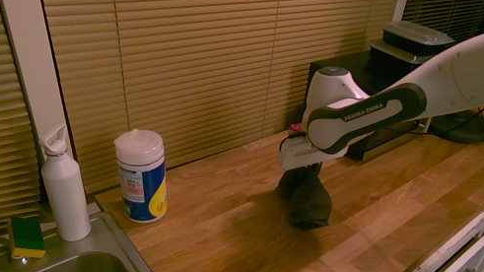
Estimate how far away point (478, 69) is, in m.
0.59
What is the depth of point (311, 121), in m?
0.80
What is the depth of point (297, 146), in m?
0.94
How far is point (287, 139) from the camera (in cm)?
93.7
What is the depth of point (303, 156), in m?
0.97
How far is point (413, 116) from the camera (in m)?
0.67
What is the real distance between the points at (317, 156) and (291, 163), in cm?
7.7
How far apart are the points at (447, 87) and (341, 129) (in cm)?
19.6
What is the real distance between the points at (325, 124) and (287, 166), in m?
0.22
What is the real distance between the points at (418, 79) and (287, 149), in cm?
35.8
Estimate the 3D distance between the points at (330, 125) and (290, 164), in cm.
22.2
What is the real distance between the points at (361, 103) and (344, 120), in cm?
4.7
